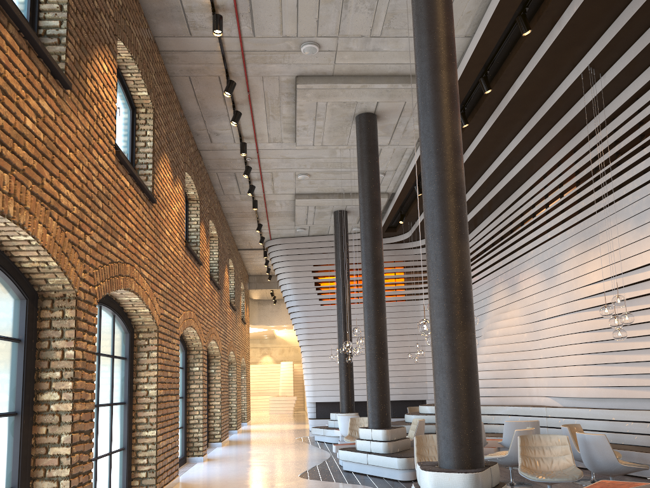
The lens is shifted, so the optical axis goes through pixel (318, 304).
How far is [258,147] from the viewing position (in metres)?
11.2

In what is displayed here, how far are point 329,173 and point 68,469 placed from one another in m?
9.49

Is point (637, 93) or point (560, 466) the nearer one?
point (560, 466)

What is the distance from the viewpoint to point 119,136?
692 centimetres

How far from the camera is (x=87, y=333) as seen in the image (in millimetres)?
4943

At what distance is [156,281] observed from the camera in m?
7.45

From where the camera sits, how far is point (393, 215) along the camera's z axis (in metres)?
15.3

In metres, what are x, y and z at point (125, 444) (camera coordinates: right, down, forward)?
(-2.45, 1.77, 7.09)

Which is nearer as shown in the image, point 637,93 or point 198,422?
point 637,93

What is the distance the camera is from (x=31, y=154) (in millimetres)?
3918

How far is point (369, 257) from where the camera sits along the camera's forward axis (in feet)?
30.3

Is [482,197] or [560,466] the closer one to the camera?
[560,466]

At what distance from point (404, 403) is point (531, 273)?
7.53 metres

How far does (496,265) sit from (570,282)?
348cm

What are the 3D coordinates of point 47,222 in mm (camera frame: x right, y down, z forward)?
(-2001, -604, 4130)

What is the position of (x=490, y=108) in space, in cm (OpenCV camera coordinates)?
(290, -331, 944)

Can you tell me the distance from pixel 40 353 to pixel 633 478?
7.69 meters

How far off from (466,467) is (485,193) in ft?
30.8

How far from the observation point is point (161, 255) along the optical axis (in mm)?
7780

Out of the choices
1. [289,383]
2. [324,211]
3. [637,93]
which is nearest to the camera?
[637,93]

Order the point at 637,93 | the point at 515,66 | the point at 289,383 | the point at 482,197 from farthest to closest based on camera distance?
the point at 289,383 → the point at 482,197 → the point at 515,66 → the point at 637,93

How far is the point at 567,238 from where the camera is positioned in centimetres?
963

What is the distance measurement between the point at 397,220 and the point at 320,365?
16.8 feet
